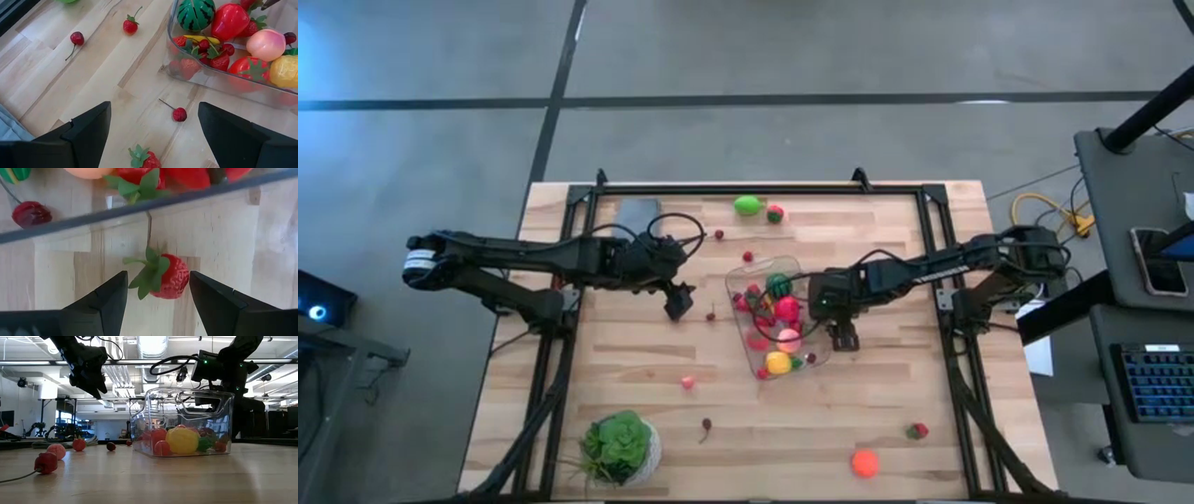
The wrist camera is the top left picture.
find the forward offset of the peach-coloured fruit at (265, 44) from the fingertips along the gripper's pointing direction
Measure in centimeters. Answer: 16.0 cm
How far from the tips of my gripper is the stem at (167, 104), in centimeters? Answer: 15.7 cm
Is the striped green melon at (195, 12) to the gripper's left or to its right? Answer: right
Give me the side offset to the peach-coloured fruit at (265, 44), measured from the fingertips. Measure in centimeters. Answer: 18.7 cm right
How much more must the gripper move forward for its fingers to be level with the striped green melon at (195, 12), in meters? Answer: 0.178 m
